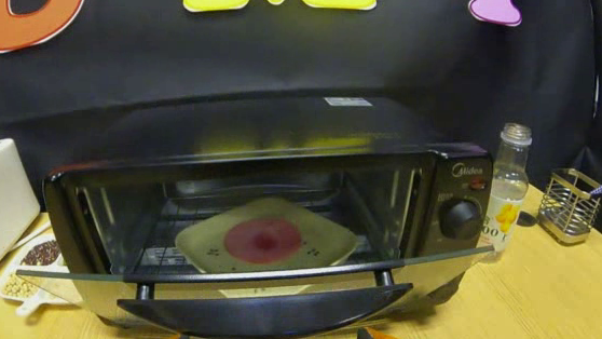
From the camera's point of view, which is nearer: the black electric oven located at column 453, row 177 or point column 422, row 320?
Answer:
black electric oven located at column 453, row 177
From the camera's point of view, which is nearer: point column 110, row 25 or the pale plate located at column 323, row 236?
Answer:
pale plate located at column 323, row 236
From the camera's point of view, which is nearer: point column 388, row 2 or point column 110, row 247?
Answer:
point column 110, row 247
